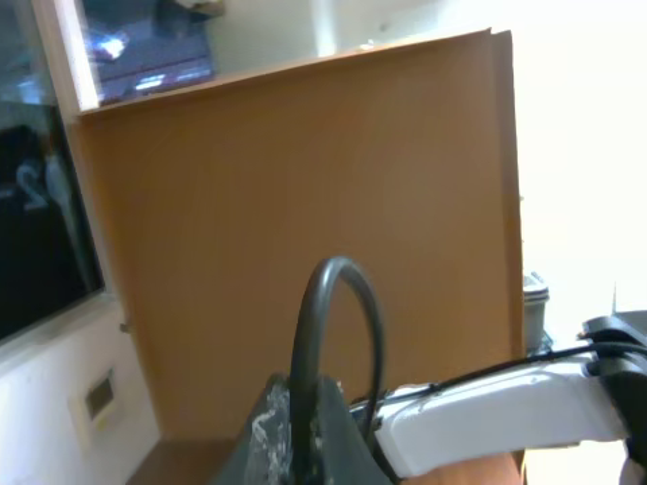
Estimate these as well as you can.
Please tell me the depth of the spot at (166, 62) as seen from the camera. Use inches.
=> 69.4 in
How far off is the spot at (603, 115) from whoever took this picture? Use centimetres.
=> 193.2 cm
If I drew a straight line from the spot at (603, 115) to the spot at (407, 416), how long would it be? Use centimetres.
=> 206.7 cm
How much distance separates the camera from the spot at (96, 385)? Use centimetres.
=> 88.1 cm
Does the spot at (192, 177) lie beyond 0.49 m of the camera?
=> Yes
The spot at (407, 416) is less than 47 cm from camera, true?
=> Yes
